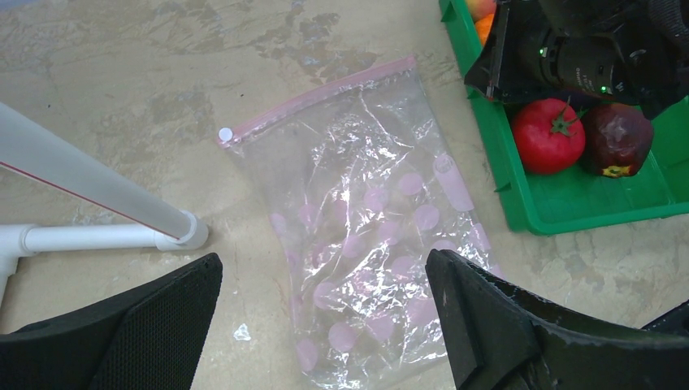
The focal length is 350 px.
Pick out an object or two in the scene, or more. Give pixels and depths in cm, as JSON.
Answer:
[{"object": "dark red fruit", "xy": [615, 140], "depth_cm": 36.6}, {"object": "red tomato", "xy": [548, 136], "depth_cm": 35.9}, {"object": "tabletop", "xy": [122, 73], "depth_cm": 44.5}, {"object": "white pipe", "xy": [89, 183], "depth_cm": 20.2}, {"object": "zip-top bag", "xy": [366, 203], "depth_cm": 40.3}, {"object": "zipper", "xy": [317, 96], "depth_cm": 44.1}]

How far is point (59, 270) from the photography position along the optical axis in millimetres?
365

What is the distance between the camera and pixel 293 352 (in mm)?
353

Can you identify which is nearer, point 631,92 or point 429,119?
point 631,92

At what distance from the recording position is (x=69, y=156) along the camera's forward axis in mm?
184

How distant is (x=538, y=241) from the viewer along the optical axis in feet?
1.316

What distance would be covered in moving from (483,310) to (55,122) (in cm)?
52.6

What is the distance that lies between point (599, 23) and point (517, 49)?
0.096 m

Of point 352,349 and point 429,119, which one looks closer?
point 352,349

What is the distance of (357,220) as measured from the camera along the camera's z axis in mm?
396

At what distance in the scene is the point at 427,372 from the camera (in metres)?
0.354

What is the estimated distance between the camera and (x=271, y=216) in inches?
15.55

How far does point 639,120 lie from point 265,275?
1.413 ft

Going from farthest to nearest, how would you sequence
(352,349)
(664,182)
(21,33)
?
(21,33), (664,182), (352,349)

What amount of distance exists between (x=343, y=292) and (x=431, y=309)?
0.309ft

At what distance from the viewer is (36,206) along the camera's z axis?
386 millimetres

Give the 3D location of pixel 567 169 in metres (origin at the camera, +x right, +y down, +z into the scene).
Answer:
(0.264, -0.035, 0.420)

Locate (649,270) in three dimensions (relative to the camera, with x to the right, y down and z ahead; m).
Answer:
(0.345, 0.083, 0.397)
